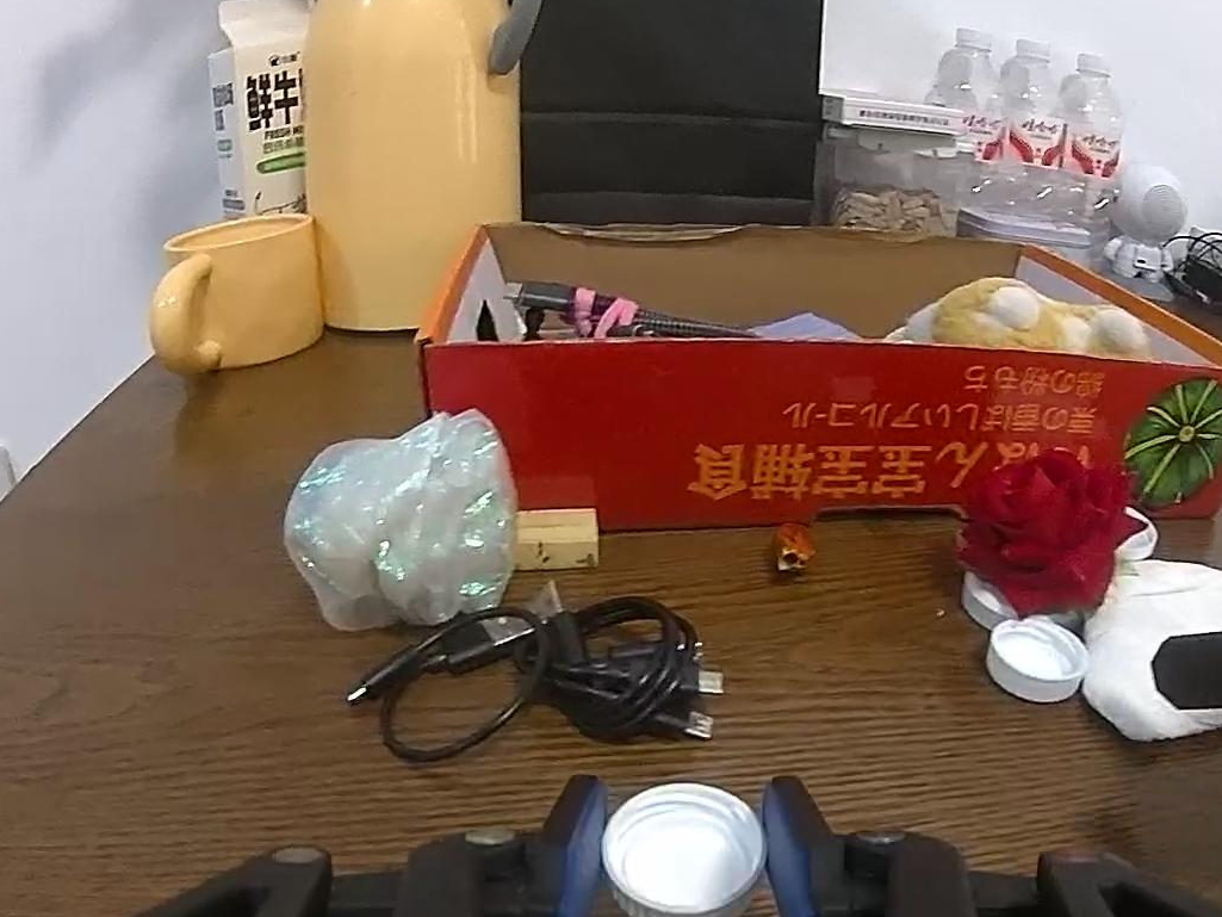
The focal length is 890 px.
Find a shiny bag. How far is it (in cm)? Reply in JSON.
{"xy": [403, 536], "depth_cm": 22.6}
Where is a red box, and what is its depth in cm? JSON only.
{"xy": [838, 434], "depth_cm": 29.7}
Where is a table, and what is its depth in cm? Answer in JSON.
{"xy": [99, 738], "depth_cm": 20.9}
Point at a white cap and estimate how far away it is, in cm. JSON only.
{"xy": [683, 857], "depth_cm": 14.6}
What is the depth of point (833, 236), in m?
0.48
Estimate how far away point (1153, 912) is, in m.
0.08
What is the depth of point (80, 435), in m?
0.39
